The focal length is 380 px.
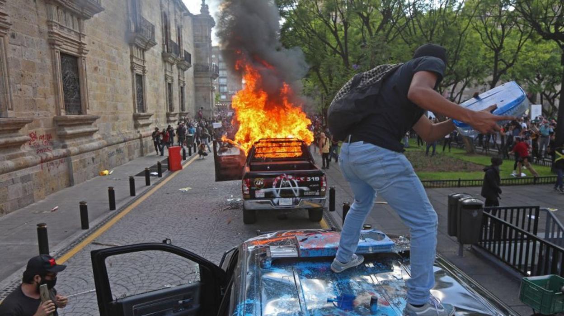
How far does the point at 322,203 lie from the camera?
25.8ft

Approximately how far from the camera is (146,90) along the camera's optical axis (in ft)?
71.7

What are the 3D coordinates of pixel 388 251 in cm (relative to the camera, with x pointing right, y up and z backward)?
(69, -60, -247)

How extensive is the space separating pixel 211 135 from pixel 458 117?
29.4 m

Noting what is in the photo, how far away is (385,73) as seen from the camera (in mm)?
2314

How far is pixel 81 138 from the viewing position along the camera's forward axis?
531 inches

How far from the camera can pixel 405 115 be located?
2273 millimetres

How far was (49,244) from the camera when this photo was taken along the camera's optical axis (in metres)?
7.07

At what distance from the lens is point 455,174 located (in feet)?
44.1

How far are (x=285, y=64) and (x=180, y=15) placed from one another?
22038 millimetres

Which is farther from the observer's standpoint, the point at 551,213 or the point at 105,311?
the point at 551,213

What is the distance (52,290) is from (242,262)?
217cm

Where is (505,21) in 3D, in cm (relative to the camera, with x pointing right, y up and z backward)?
(1081, 658, -1844)

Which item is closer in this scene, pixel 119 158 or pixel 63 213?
pixel 63 213

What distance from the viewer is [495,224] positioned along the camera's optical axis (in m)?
5.92

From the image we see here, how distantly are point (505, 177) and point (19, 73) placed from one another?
49.3 feet

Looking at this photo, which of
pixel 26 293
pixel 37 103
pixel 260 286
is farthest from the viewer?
pixel 37 103

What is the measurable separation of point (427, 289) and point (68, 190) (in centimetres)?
1250

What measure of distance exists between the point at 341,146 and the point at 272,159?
716 cm

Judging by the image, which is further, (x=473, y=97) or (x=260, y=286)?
(x=473, y=97)

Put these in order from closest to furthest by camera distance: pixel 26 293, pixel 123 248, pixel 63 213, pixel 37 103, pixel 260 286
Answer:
pixel 260 286 → pixel 123 248 → pixel 26 293 → pixel 63 213 → pixel 37 103

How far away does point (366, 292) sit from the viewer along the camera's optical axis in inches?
78.8

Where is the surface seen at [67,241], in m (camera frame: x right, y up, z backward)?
(-4.05, -1.56, -7.21)
